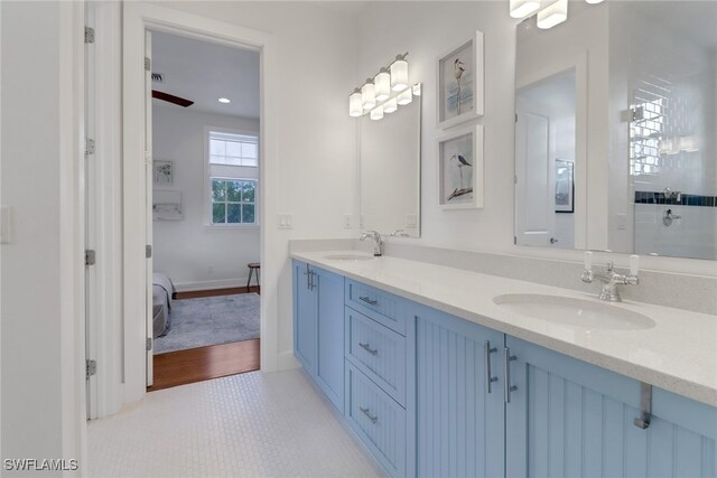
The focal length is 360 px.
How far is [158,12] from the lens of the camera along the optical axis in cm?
217

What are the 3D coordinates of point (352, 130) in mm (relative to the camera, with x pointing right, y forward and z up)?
(-49, 2846, 865)

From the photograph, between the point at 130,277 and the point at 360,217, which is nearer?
the point at 130,277

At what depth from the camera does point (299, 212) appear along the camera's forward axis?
8.70ft

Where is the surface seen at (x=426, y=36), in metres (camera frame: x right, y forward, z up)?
(0.40, 2.11, 1.20)

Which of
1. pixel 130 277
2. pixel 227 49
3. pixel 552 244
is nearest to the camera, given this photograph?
pixel 552 244

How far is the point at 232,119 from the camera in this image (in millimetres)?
5648

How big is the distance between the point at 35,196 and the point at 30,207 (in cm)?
4

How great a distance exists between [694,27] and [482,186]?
0.87 metres

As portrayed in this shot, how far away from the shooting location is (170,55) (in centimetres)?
353

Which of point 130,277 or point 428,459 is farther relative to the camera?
point 130,277

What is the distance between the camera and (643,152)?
113 cm

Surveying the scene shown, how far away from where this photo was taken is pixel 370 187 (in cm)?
268

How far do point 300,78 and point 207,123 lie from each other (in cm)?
342

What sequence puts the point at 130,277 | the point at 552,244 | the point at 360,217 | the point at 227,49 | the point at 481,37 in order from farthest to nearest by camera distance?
1. the point at 227,49
2. the point at 360,217
3. the point at 130,277
4. the point at 481,37
5. the point at 552,244

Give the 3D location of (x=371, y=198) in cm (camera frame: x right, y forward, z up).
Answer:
(10, 266, 30)

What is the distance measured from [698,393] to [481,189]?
1.27 metres

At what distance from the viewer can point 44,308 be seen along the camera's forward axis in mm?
1073

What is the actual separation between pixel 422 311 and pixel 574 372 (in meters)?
0.52

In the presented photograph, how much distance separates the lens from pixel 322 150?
2730 millimetres

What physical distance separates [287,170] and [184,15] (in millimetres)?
1134

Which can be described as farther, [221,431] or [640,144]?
[221,431]

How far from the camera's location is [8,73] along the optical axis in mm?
1034
